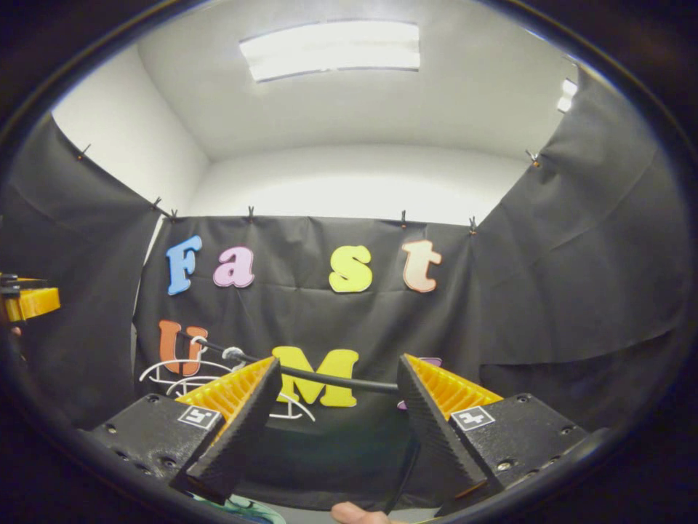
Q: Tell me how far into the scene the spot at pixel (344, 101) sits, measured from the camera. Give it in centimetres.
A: 162.1
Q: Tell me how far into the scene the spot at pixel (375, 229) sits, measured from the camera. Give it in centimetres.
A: 116.8
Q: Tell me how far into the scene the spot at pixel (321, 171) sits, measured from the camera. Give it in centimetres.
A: 186.8
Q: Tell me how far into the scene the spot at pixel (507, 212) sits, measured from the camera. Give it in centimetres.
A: 84.7
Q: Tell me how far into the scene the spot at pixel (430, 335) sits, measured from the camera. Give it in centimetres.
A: 91.1
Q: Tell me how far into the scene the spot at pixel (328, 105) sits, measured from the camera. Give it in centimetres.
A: 164.3
